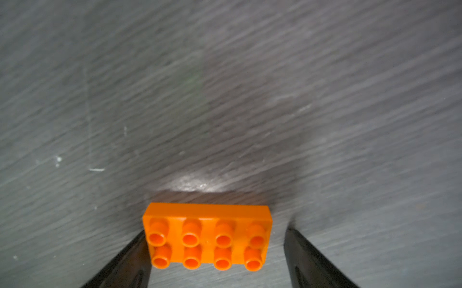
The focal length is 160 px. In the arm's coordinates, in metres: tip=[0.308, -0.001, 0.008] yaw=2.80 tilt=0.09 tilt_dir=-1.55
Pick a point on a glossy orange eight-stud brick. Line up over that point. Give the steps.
Glossy orange eight-stud brick: pixel (208, 237)
Going straight down, the gripper lands at: (226, 236)
Offset right in the image ≈ -0.008 m
Offset up in the image ≈ 0.014 m
Image right, in the arm's axes = (cos(yaw), sin(yaw)) = (cos(2.80), sin(2.80)) = (-0.942, 0.335)
Image up, in the arm's axes = (-sin(yaw), cos(yaw)) = (-0.335, -0.942)
Move = offset right * image right + offset up * image up = -0.008 * (-0.942, 0.335) + 0.014 * (-0.335, -0.942) = (0.003, -0.016) m
Goal = tip + move = (0.308, -0.001) + (0.003, -0.016) = (0.311, -0.017) m
Distance to move = sqrt(0.003^2 + (-0.016)^2) = 0.016 m
Lined up to begin with (within 0.02 m)? 0.016 < 0.02, so yes
